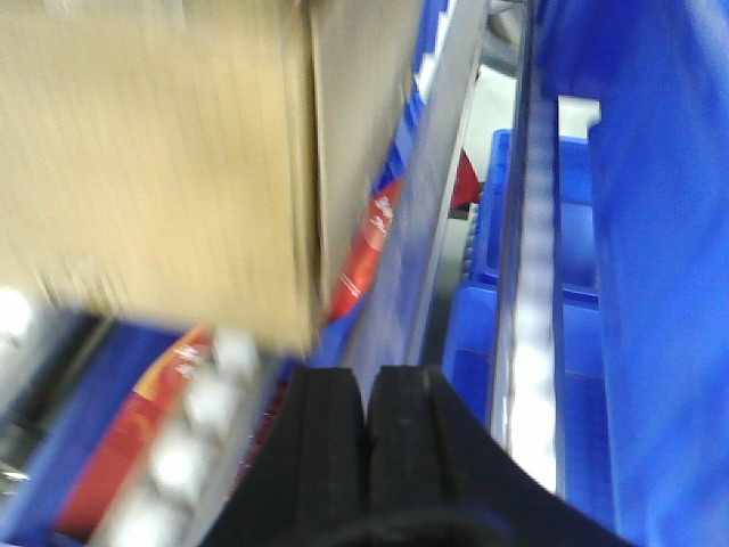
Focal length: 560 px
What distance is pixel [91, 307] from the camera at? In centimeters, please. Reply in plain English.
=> Pixel [91, 307] lies at roughly 29.3 cm from the camera.
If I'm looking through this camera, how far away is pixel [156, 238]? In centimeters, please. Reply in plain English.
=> Measured from the camera, pixel [156, 238] is 25.6 cm away.
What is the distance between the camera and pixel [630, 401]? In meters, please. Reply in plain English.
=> Along the camera's viewing axis, pixel [630, 401] is 0.287 m out.
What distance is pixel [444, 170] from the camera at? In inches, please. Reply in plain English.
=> Looking through the camera, pixel [444, 170] is about 17.8 in away.
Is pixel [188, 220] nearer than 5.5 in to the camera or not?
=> No.
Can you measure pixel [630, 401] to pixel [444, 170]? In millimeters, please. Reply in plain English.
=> Straight-line distance, pixel [630, 401] to pixel [444, 170]: 230 mm.
